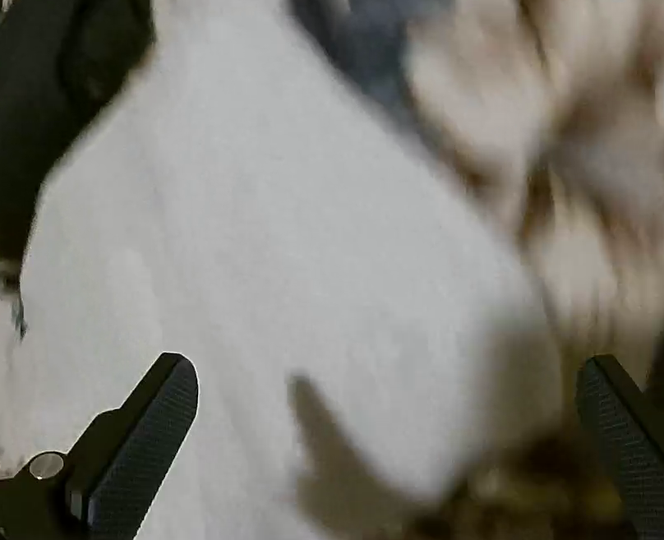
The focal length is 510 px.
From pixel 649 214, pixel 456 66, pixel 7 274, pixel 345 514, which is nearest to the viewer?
pixel 649 214

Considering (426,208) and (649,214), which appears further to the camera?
(426,208)

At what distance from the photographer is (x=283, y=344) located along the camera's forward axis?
0.772 ft

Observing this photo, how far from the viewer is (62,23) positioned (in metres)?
0.286

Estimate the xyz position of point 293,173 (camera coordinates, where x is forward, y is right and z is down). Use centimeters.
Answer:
(22.8, -1.8, -4.4)

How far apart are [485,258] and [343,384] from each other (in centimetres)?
8.3

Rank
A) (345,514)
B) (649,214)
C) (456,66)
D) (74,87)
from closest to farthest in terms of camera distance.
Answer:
(649,214) → (456,66) → (345,514) → (74,87)

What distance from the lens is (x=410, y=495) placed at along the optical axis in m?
0.200

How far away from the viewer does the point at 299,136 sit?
8.86 inches

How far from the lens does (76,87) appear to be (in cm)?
30.0

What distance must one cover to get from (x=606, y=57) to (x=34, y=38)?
15.08 inches

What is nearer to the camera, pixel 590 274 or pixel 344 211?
pixel 590 274

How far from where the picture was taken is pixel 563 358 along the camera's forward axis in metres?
0.162

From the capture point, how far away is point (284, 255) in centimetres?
23.3

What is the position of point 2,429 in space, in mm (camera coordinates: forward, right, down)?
(588, -474, 238)

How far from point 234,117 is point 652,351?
218mm

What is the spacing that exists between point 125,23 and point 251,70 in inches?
4.86

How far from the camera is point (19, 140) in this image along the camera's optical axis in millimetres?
331

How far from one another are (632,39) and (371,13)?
0.360ft

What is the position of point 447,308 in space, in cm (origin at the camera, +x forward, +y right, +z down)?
(18.7, 4.3, 1.5)

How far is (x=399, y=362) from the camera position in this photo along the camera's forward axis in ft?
0.655

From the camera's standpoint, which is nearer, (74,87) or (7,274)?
(74,87)

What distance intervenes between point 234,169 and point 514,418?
0.175 metres
